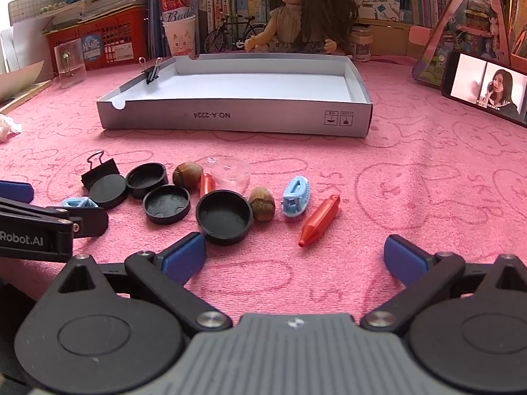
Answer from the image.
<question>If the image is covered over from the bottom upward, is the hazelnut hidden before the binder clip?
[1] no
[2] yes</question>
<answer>2</answer>
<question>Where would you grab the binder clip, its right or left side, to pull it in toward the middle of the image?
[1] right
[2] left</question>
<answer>1</answer>
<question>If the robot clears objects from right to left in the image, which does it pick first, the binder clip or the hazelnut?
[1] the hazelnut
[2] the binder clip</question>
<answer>1</answer>
